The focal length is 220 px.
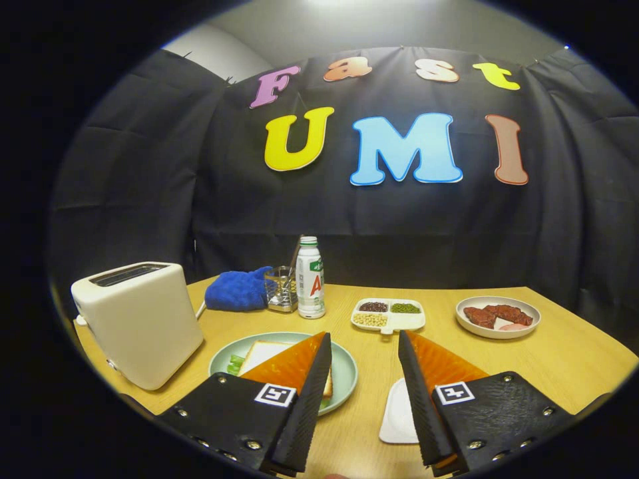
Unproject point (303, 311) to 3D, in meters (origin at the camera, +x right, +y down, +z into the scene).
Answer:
(-0.043, 0.184, 0.473)

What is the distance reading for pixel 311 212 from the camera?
0.749 m

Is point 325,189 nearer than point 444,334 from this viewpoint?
No

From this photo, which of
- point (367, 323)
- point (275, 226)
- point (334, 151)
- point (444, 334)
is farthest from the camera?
point (275, 226)

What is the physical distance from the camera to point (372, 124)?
64.3cm

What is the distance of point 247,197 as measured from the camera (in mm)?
867

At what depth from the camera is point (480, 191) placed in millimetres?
518

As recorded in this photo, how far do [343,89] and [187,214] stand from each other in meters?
0.993

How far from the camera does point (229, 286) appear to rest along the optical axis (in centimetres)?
52.1

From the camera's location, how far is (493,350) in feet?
0.779

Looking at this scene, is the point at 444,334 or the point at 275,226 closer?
the point at 444,334

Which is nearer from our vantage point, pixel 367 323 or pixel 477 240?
pixel 367 323

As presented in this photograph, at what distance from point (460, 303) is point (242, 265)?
822 mm

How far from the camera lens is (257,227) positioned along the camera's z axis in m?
0.849

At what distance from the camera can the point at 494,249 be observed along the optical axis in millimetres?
518

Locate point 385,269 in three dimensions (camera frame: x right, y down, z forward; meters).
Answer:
(0.205, 0.108, 0.660)

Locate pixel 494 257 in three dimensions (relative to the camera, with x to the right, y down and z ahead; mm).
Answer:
(540, 62, 521)

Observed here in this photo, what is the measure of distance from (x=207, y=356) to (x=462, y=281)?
2.355 ft

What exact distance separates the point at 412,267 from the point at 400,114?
0.604 metres

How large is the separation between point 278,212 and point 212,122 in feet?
2.850

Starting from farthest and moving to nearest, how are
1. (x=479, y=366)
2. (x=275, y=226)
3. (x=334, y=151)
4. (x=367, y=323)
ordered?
(x=275, y=226) > (x=334, y=151) > (x=367, y=323) > (x=479, y=366)

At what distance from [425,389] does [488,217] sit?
2.207 feet

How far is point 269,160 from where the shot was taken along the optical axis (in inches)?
32.59
